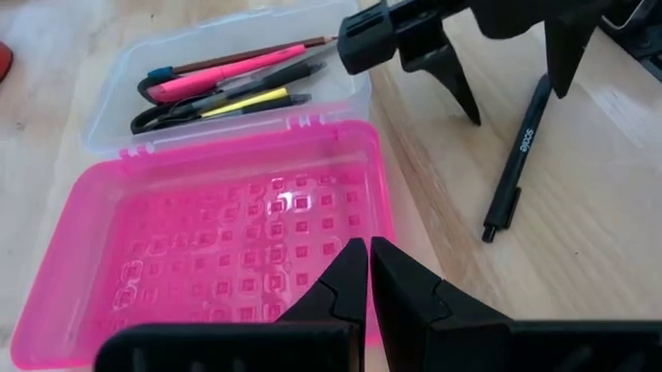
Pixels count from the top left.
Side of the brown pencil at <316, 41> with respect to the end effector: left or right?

Left

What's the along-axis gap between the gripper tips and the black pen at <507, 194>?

About 9.5 centimeters

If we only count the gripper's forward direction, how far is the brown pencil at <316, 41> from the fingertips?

About 23.5 centimeters

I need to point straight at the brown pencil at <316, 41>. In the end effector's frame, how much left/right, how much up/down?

Left 2.7 centimeters, then up 7.8 centimeters

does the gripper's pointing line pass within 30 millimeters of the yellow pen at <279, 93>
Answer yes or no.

No

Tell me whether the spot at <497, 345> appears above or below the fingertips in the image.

Below

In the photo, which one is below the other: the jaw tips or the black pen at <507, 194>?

The jaw tips

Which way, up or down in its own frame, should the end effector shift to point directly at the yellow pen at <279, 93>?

Up

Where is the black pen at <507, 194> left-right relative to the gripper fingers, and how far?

Right 9.6 centimeters

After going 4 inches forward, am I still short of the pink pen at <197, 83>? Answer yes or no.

Yes

